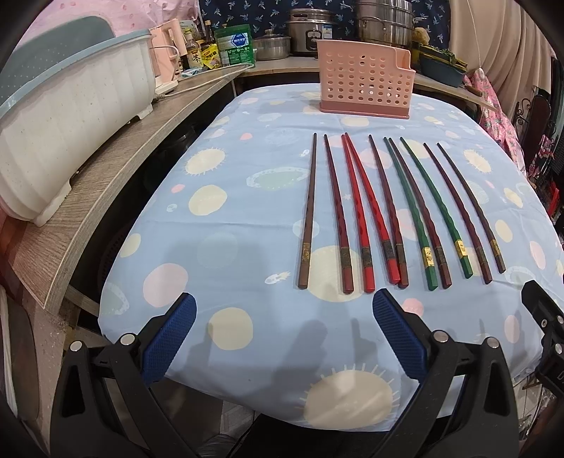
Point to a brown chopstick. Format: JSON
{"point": [309, 211]}
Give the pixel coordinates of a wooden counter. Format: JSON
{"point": [123, 169]}
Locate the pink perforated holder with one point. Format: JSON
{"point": [365, 80]}
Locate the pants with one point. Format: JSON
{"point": null}
